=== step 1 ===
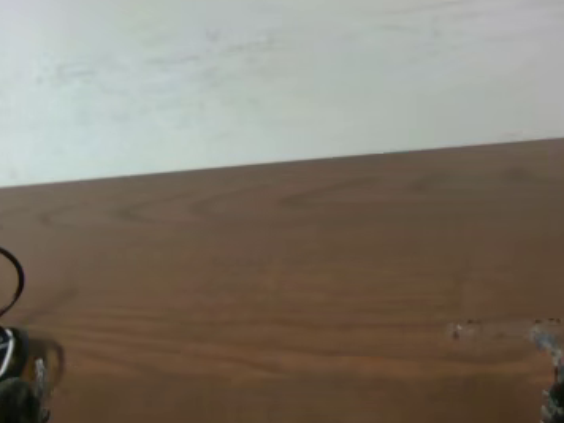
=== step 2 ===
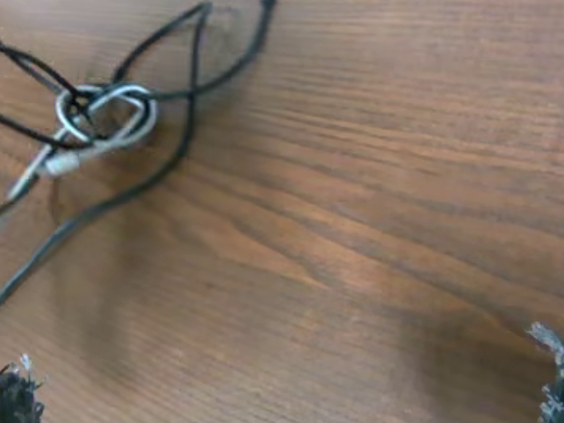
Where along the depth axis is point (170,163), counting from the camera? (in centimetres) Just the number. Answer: 31.0
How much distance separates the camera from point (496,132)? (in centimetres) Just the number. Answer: 24.2
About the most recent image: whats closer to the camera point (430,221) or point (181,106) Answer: point (430,221)
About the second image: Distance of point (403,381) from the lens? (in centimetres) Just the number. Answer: 20.2
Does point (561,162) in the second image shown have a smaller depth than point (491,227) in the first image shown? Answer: Yes.
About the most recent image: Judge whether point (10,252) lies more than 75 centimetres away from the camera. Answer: No.
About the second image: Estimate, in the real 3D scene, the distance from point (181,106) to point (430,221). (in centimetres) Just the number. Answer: 18.0
